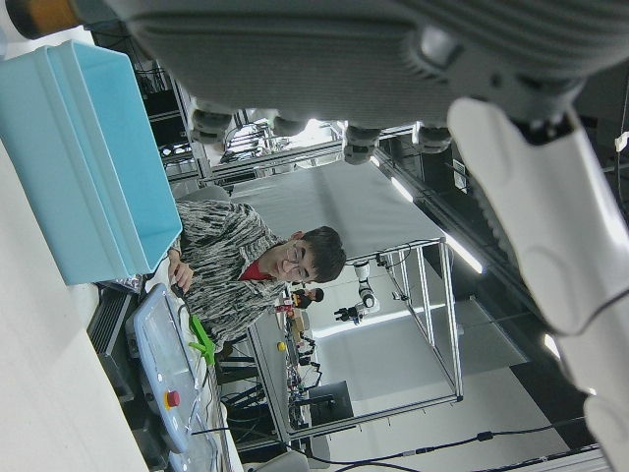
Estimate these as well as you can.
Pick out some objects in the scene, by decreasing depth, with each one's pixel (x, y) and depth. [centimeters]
- green clamp: [205, 346]; 135.6 cm
- red emergency stop button: [172, 398]; 85.5 cm
- light blue plastic bin: [76, 133]; 58.3 cm

